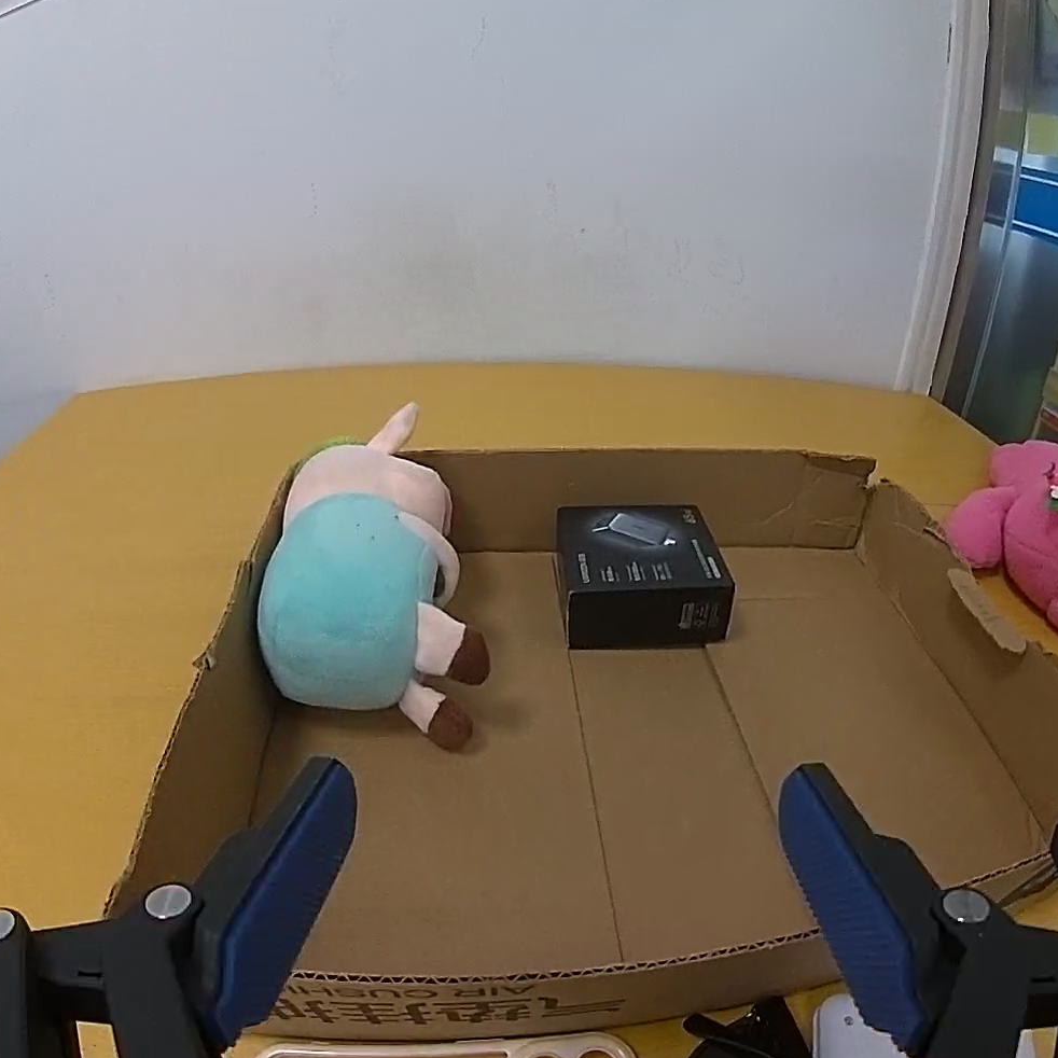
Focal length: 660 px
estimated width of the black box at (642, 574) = 4 inches
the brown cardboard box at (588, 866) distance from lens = 11 inches
